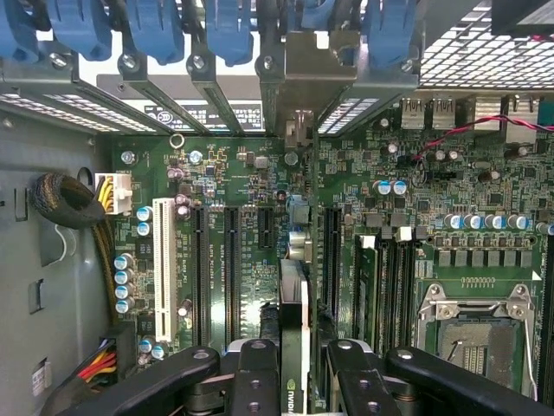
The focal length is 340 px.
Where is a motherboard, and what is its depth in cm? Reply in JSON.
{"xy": [428, 259], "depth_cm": 21.5}
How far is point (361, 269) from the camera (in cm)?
20.8
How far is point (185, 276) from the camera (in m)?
0.21
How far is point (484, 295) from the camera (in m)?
0.22
